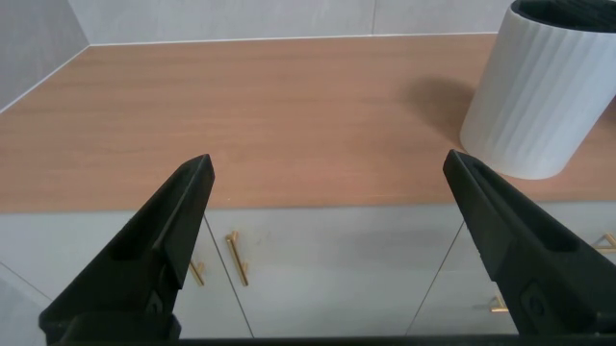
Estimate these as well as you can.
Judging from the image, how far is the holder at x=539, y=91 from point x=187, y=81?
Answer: Estimated: 60.9 cm.
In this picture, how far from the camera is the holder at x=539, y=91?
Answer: Roughly 35.6 cm from the viewpoint.
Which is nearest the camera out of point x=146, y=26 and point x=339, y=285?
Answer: point x=339, y=285
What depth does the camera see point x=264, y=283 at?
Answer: The camera is 62.7 cm from point x=264, y=283.
